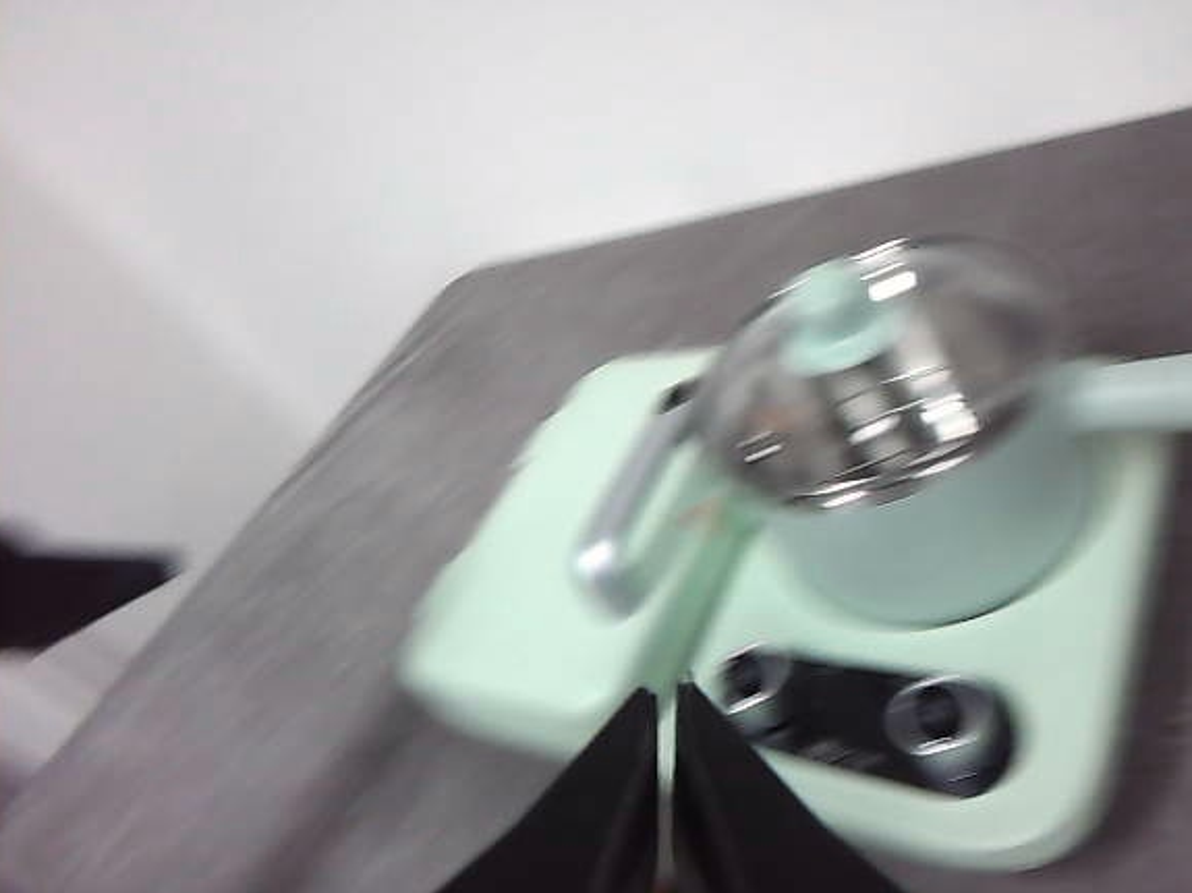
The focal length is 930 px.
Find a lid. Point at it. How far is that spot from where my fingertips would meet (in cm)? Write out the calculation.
Where the fingertips would meet: pixel (668, 718), depth ≈ 12.3 cm
Lid: pixel (900, 353), depth ≈ 36.7 cm
Ahead = object depth − fingertip depth = 36.7 − 12.3 = 24.4 cm
Right of the fingertips ≈ 9.3 cm
Down from the fingertips ≈ -8.5 cm
Distance = √(ahead² + right² + down²) = √(24.4² + 9.3² + (-8.5)²) = 27.5 cm
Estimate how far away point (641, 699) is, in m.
0.12
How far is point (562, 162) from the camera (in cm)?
92.9
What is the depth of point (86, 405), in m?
1.27
